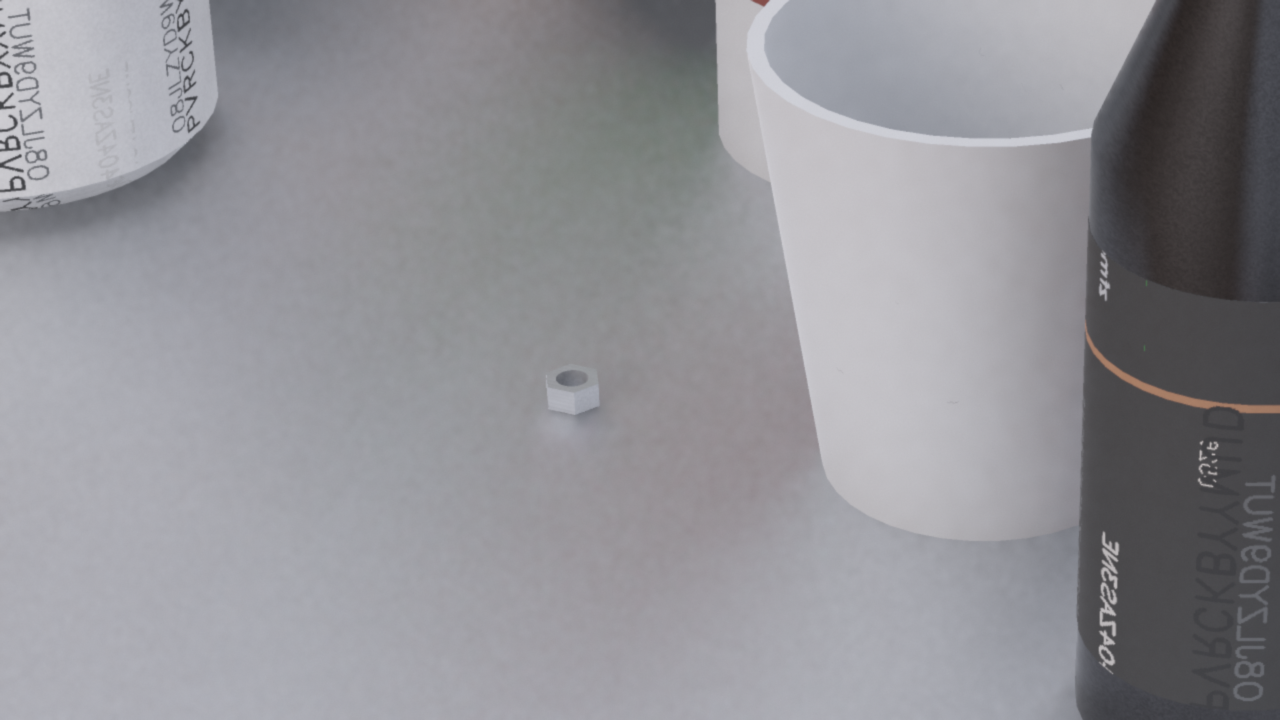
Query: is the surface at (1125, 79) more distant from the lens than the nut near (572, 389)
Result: nope
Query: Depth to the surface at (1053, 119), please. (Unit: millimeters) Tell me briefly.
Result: Close to 695 mm.
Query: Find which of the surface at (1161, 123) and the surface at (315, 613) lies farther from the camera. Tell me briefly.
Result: Looks like the surface at (315, 613).
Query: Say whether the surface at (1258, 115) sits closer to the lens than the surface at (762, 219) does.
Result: yep
